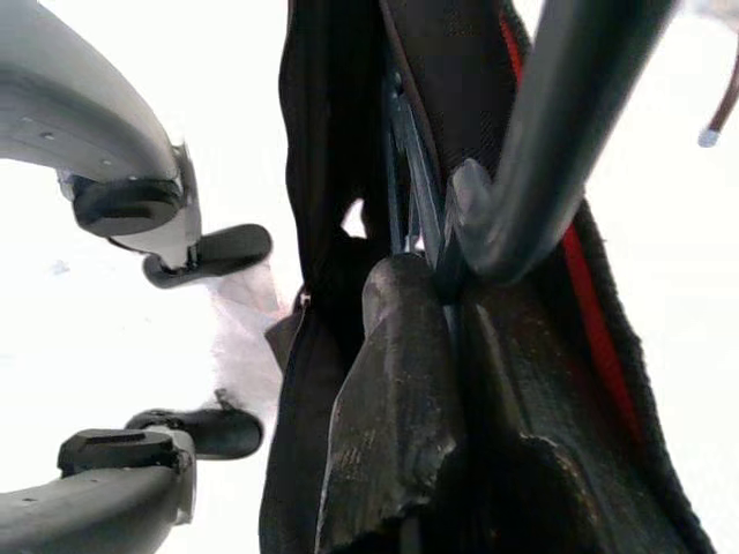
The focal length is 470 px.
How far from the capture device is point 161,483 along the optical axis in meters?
0.363

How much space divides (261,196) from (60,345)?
360 mm

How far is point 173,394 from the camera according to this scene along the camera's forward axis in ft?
2.221

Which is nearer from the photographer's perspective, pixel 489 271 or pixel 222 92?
pixel 489 271

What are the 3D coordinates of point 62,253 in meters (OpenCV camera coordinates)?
(-0.458, -0.027, 0.688)

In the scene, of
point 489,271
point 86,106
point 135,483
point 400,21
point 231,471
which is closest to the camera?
point 489,271

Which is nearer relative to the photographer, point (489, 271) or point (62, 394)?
point (489, 271)

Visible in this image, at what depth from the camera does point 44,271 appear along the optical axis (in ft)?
2.230

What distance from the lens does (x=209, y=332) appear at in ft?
2.297

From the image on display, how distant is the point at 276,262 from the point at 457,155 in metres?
0.579

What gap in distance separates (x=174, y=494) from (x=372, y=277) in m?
0.377

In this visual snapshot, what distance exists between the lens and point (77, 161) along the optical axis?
0.918ft

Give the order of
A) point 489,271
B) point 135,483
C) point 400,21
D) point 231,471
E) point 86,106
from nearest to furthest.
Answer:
point 489,271
point 400,21
point 86,106
point 135,483
point 231,471

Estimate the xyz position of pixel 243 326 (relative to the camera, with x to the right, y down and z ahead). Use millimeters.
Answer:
(-192, 82, 699)

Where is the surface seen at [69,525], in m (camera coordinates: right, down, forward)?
(-0.172, 0.146, 0.265)

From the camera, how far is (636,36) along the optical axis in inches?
1.93

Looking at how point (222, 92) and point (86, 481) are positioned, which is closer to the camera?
point (86, 481)

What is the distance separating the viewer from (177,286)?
663 millimetres

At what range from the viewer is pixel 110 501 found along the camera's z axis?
30.4 centimetres

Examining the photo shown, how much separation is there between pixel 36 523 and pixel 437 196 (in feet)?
0.960

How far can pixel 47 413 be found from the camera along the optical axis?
0.649 m

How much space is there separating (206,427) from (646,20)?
66.8 centimetres
